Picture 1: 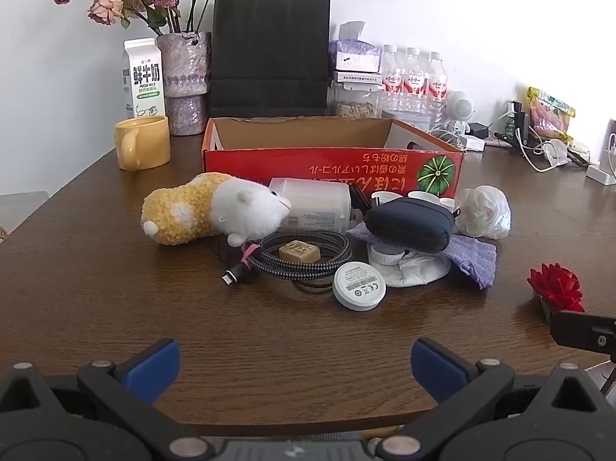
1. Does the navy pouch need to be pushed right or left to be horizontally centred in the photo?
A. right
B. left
B
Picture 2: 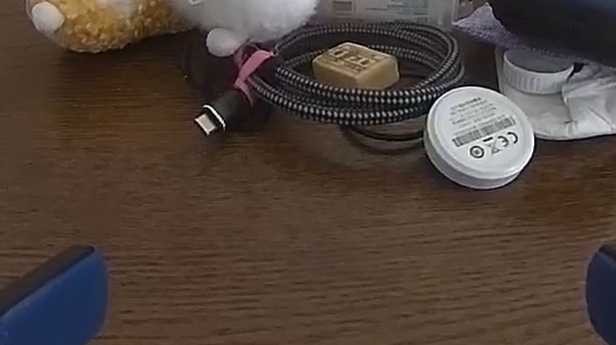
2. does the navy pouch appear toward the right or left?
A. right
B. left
A
